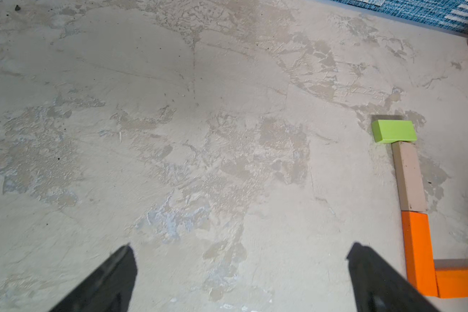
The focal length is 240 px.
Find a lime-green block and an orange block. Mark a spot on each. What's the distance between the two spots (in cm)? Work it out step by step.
Lime-green block: at (391, 130), depth ≈ 34.8 cm
Orange block: at (415, 221), depth ≈ 31.3 cm
Difference in the image plane ≈ 11.1 cm
Depth difference = 34.8 − 31.3 = 3.5 cm
Distance = √(difference in the image plane² + depth difference²) = √(11.1² + 3.5²) = 11.6 cm
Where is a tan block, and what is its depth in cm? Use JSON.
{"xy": [406, 158], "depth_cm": 34.0}
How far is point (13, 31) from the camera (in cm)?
28.9
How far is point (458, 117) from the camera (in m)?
0.406
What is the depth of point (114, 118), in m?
0.282
